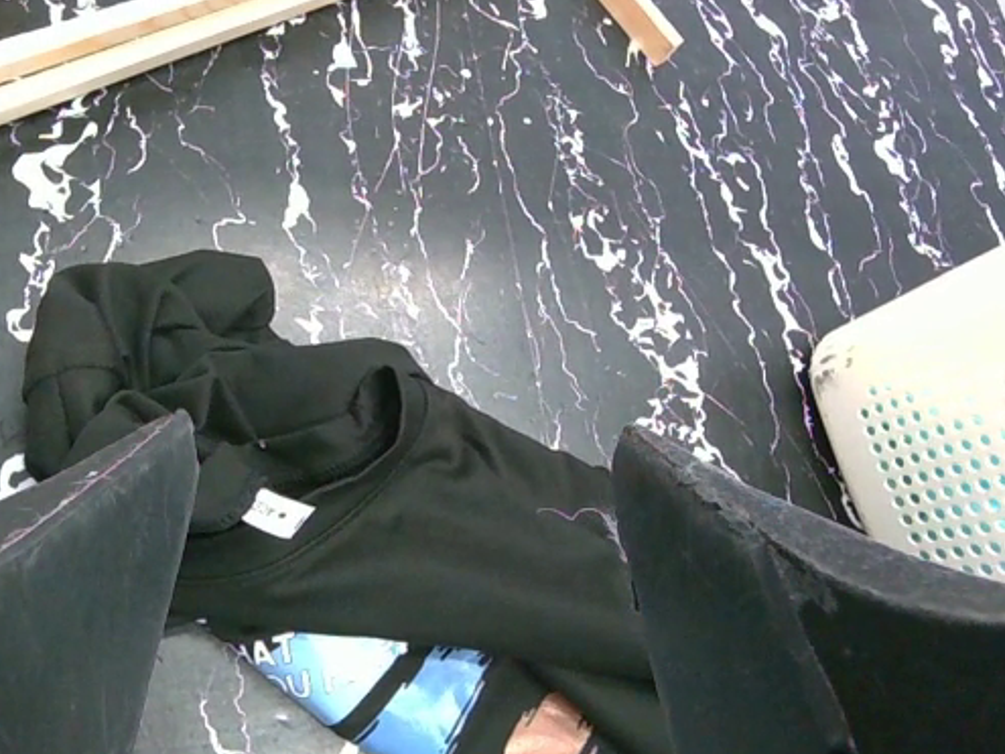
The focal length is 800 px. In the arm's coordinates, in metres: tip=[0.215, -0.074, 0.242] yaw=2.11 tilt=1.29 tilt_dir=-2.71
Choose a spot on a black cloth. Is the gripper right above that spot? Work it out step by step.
Black cloth: pixel (457, 533)
Where the gripper would land: (249, 549)
Offset right in the picture ≈ 0.087 m
Offset up in the picture ≈ 0.012 m
Picture right, in the arm's axes = (cos(yaw), sin(yaw)) = (cos(2.11), sin(2.11)) = (-0.513, 0.858)
Picture up, in the arm's axes = (-sin(yaw), cos(yaw)) = (-0.858, -0.513)
Move = offset right × picture right + offset up × picture up = 0.087 × (-0.513, 0.858) + 0.012 × (-0.858, -0.513) = (-0.055, 0.068) m
New position = tip + move = (0.215, -0.074) + (-0.055, 0.068) = (0.160, -0.006) m
Length of the move = √((-0.055)² + 0.068²) = 0.087 m
Lined up (within 0.02 m)? 0.087 ≥ 0.02, so no
